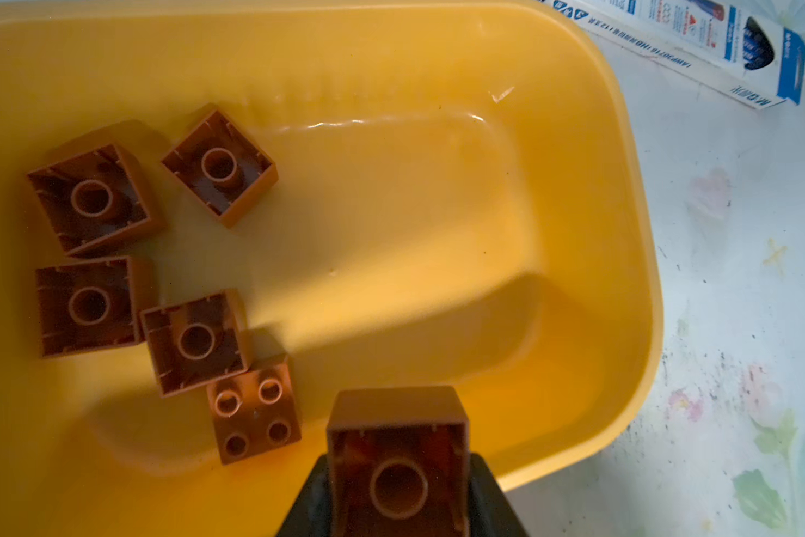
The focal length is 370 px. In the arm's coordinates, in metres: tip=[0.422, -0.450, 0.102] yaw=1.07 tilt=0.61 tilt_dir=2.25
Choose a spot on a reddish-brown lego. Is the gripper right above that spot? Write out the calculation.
Reddish-brown lego: pixel (398, 445)
Where the gripper would land: (396, 465)
Offset right in the picture ≈ -0.002 m
Offset up in the picture ≈ 0.008 m
Picture right, in the arm's axes = (cos(yaw), sin(yaw)) = (cos(1.07), sin(1.07)) = (0.480, 0.877)
Picture up, in the arm's axes = (-sin(yaw), cos(yaw)) = (-0.877, 0.480)
Move = offset right · picture right + offset up · picture up = -0.002 · (0.480, 0.877) + 0.008 · (-0.877, 0.480) = (-0.008, 0.002) m
Target = tip + move = (0.422, -0.450) + (-0.008, 0.002) = (0.414, -0.448) m
Distance to move = √((-0.008)² + 0.002²) = 0.008 m
Lined up (within 0.02 m)? 0.008 < 0.02, so yes
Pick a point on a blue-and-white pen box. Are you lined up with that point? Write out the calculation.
Blue-and-white pen box: pixel (674, 12)
Where the gripper would land: (396, 465)
Offset right in the picture ≈ 0.189 m
Offset up in the picture ≈ 0.197 m
Picture right, in the arm's axes = (cos(yaw), sin(yaw)) = (cos(1.07), sin(1.07)) = (0.480, 0.877)
Picture up, in the arm's axes = (-sin(yaw), cos(yaw)) = (-0.877, 0.480)
Move = offset right · picture right + offset up · picture up = 0.189 · (0.480, 0.877) + 0.197 · (-0.877, 0.480) = (-0.082, 0.260) m
Target = tip + move = (0.422, -0.450) + (-0.082, 0.260) = (0.340, -0.190) m
Distance to move = √((-0.082)² + 0.260²) = 0.273 m
Lined up (within 0.02 m)? 0.273 ≥ 0.02, so no
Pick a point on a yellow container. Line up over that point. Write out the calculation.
Yellow container: pixel (454, 43)
Where the gripper would land: (396, 465)
Offset right in the picture ≈ 0.033 m
Offset up in the picture ≈ 0.134 m
Picture right, in the arm's axes = (cos(yaw), sin(yaw)) = (cos(1.07), sin(1.07)) = (0.480, 0.877)
Picture up, in the arm's axes = (-sin(yaw), cos(yaw)) = (-0.877, 0.480)
Move = offset right · picture right + offset up · picture up = 0.033 · (0.480, 0.877) + 0.134 · (-0.877, 0.480) = (-0.102, 0.093) m
Target = tip + move = (0.422, -0.450) + (-0.102, 0.093) = (0.320, -0.357) m
Distance to move = √((-0.102)² + 0.093²) = 0.138 m
Lined up before moving (within 0.02 m)? 0.138 ≥ 0.02, so no
